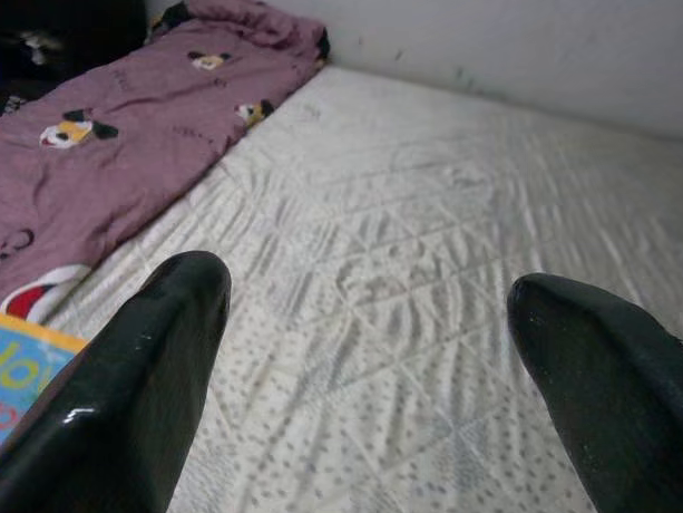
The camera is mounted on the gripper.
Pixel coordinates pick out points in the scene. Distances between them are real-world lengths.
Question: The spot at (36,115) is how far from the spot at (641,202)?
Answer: 123.8 cm

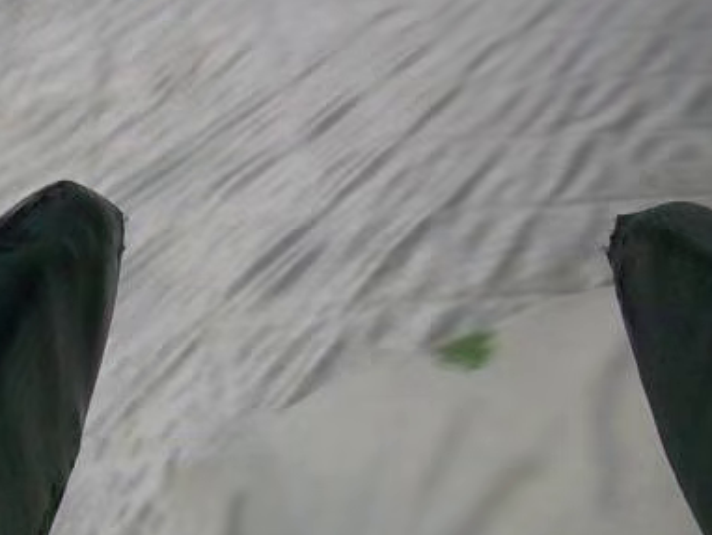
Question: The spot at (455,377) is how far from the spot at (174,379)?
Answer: 22.2 cm

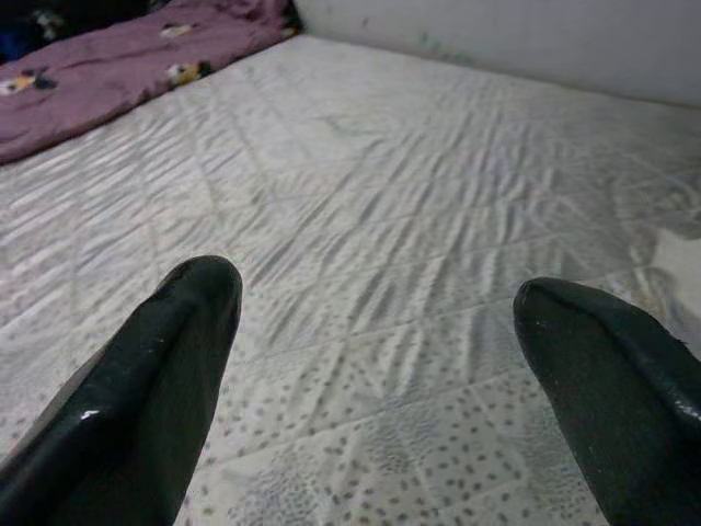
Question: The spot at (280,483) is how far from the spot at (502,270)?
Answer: 41.0 cm

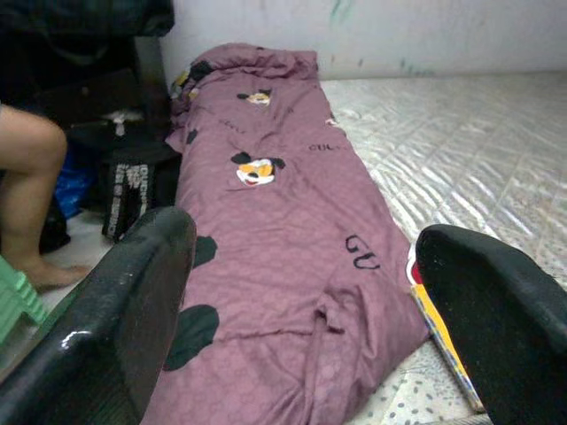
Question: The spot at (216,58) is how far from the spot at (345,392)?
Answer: 125.6 cm

